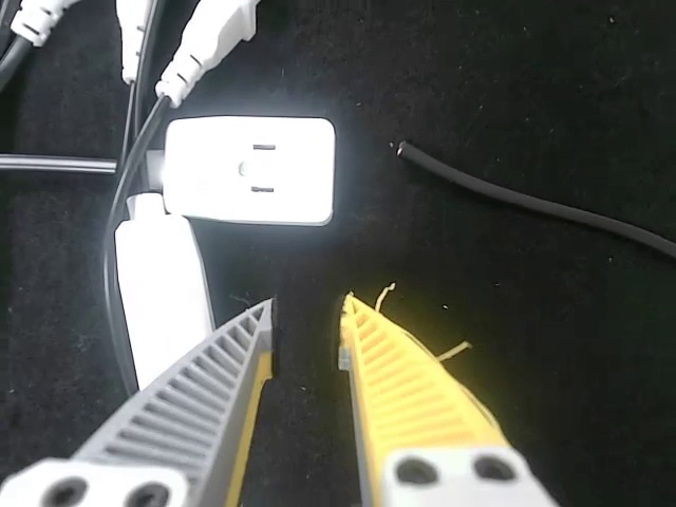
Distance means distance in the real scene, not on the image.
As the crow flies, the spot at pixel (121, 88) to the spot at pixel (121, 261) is 6.4cm.
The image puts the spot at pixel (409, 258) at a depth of 16.1cm.
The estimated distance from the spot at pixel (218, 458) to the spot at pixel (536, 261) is 12.6cm.
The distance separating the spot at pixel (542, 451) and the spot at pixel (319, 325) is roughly 8.6cm.
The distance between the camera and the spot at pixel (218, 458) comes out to 8.0cm.
